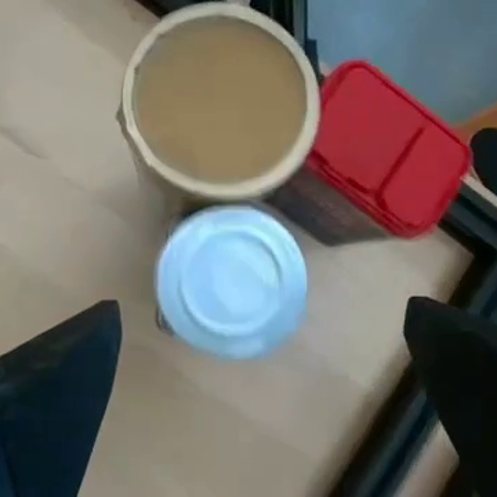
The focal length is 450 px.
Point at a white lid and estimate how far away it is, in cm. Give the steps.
Pixel: (231, 271)
Opposite edges: (156, 282), (305, 282)
Size in pixels = 305 - 156 = 149 px
Actual size ≈ 4.3 cm
Depth = focal length × actual size / size in pixels = 450 × 4.3 / 149 = 13.0 cm
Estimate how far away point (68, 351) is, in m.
0.080
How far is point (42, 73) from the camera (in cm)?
23.3
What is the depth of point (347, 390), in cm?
24.5
